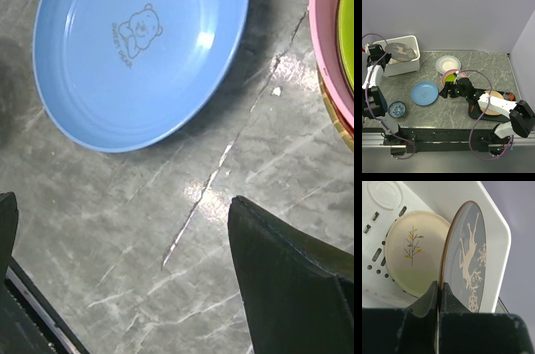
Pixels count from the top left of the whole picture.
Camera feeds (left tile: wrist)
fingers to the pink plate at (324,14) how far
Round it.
~14 centimetres.

